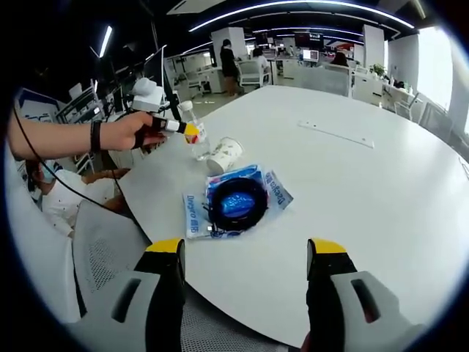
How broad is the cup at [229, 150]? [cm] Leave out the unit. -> 5.5
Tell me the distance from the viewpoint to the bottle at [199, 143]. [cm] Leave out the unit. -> 41.0
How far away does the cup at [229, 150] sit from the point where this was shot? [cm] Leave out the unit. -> 37.0
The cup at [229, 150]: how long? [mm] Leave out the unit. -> 96
